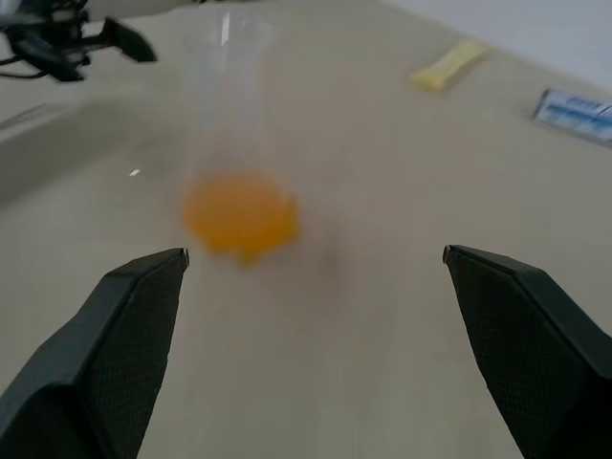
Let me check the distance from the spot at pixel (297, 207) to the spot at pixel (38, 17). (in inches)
10.3in
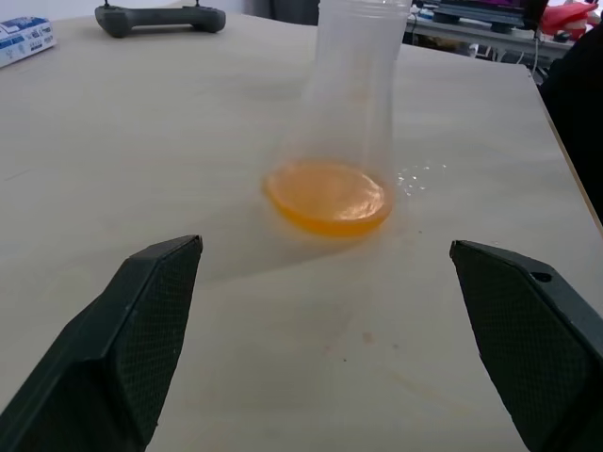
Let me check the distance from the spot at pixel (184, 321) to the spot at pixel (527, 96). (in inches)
24.8in
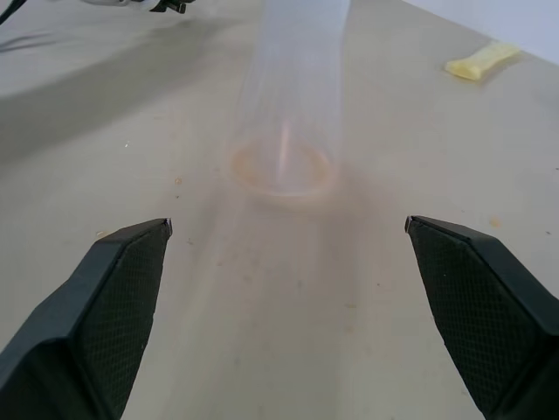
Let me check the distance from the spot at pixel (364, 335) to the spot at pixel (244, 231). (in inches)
3.6in
